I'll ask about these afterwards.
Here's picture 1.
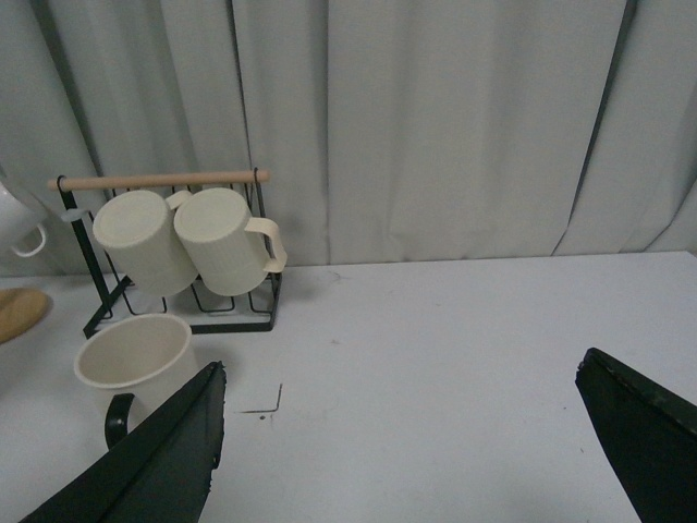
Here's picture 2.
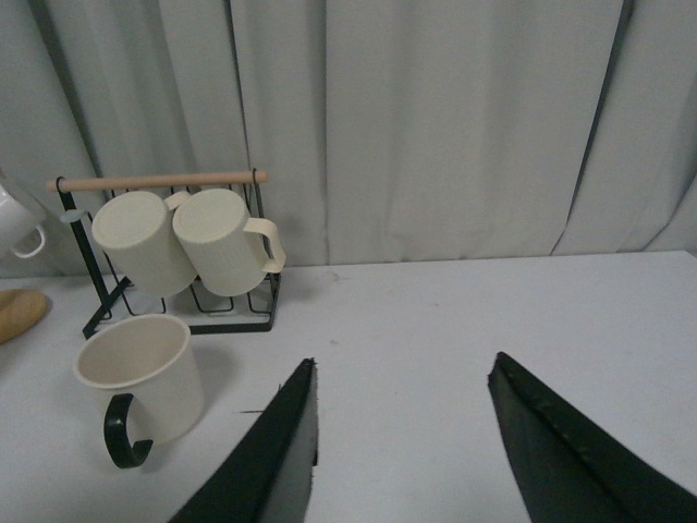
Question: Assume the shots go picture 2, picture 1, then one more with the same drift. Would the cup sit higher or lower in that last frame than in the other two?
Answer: higher

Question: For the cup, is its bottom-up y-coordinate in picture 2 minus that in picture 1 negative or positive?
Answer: negative

